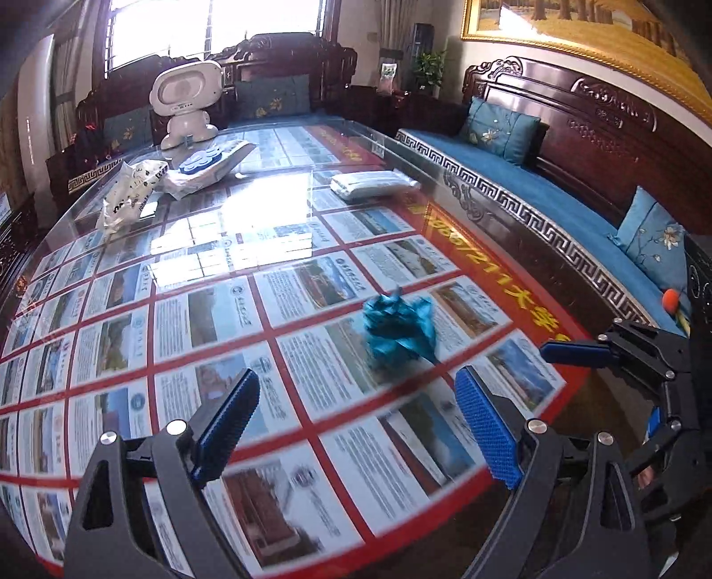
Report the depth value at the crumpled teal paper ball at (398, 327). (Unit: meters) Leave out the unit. 0.178
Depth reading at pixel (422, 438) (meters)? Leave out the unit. 0.154
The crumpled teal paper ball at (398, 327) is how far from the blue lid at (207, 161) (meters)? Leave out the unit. 0.443
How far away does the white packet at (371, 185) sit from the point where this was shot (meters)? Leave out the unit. 0.378
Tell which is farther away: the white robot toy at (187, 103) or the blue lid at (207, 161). white robot toy
